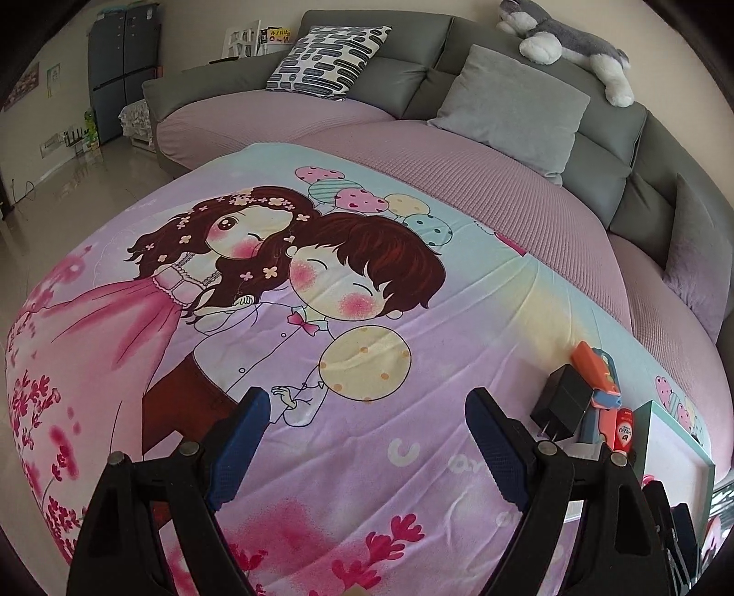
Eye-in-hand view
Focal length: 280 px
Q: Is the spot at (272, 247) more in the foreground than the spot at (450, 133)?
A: yep
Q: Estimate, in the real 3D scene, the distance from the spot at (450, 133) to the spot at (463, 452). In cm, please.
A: 74.6
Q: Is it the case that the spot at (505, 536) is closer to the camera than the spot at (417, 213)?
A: yep
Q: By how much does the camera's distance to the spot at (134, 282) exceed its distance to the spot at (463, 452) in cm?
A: 3.4
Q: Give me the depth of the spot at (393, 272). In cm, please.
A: 25.4
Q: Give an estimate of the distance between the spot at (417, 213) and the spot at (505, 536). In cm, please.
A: 33.8
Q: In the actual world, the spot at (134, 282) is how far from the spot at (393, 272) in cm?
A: 25.5
